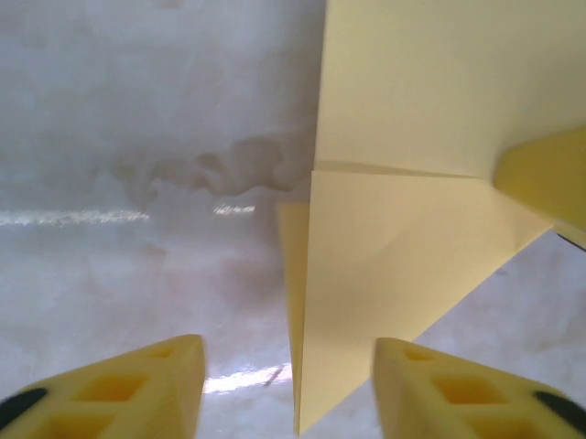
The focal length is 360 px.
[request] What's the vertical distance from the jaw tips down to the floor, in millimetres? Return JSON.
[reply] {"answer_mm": 80}
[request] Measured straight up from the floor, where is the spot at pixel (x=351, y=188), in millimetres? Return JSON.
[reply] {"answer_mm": 62}
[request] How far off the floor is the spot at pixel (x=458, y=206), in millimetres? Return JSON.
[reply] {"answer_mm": 70}
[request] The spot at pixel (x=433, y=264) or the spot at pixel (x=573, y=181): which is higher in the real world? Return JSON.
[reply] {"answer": "spot at pixel (x=573, y=181)"}
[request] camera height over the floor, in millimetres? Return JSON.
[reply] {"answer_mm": 168}
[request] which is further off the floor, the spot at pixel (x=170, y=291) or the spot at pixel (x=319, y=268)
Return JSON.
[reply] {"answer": "spot at pixel (x=319, y=268)"}
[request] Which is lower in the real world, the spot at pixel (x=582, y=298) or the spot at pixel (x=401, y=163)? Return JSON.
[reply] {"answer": "spot at pixel (x=582, y=298)"}
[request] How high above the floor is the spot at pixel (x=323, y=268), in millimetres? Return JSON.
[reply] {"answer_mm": 58}
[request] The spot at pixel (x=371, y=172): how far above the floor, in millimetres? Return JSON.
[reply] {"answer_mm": 64}
